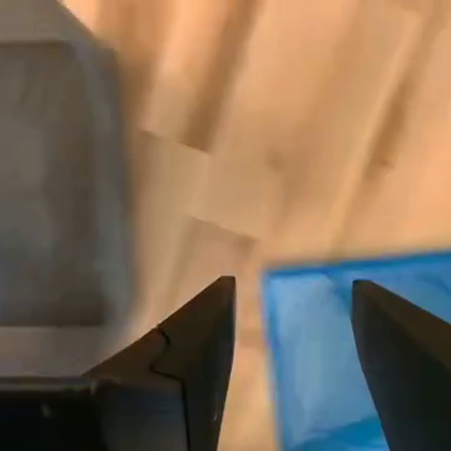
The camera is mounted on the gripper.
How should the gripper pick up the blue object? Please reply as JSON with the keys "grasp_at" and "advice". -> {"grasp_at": "an exposed edge", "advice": "Close the fingers gently on the edge and lift slowly, keeping it level."}
Would you say the point at column 317, row 345 is left or right of the gripper? Use a full sentence. -> To center on the point at column 317, row 345, the arm must translate right.
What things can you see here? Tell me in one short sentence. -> A grey tray-like container and a blue object with a raised rim sit on a wood-look surface, with two dark gripper fingers in front.
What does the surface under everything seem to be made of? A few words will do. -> Light wood or wood-look laminate
need the TCP aimed at the point at column 317, row 345, camera frame up or down? Use a full sentence. -> In the wrist camera frame, the gripper points at the point at column 317, row 345 by going down.
